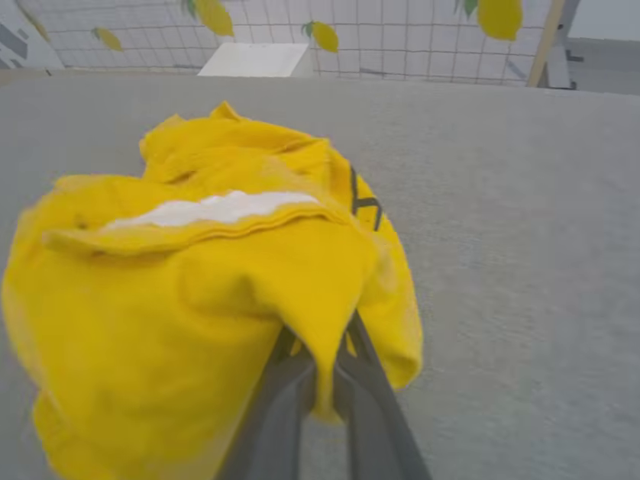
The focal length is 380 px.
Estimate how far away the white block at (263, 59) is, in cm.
85.2
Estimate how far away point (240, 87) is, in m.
0.361
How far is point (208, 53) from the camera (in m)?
0.887
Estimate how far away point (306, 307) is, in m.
0.096
